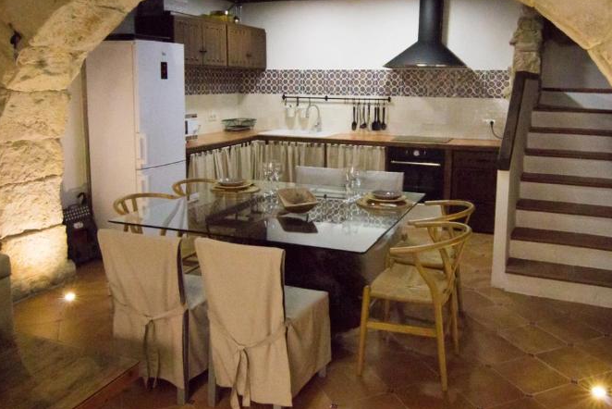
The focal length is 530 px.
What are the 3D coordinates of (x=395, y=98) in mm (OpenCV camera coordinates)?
(1069, -1266, 6150)

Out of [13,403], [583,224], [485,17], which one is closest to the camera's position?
[13,403]

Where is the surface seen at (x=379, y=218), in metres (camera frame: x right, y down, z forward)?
(0.40, 0.07, 2.87)

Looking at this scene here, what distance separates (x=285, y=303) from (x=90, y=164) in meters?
2.81

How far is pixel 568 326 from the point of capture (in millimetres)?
3256

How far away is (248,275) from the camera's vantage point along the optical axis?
2.22 meters

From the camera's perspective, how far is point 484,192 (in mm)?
5120

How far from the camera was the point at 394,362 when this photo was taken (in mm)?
2862

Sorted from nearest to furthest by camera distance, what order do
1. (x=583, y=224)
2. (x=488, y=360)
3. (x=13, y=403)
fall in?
1. (x=13, y=403)
2. (x=488, y=360)
3. (x=583, y=224)

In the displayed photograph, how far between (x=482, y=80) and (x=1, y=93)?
4.56m

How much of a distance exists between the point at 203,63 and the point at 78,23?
7.71ft

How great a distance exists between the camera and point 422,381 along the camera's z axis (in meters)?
2.69

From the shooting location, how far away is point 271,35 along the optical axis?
6.64 metres

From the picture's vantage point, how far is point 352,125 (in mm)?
6392

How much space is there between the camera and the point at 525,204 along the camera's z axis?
4122 millimetres

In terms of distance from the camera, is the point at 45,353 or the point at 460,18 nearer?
the point at 45,353

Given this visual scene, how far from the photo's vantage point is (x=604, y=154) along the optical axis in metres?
4.31

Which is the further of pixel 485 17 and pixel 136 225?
pixel 485 17

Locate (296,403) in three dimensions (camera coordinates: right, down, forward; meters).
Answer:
(-0.04, 0.92, 2.54)

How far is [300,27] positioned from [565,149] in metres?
3.49

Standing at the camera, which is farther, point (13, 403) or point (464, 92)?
point (464, 92)

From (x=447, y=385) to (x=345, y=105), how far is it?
4332mm

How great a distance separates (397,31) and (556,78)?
1.84m
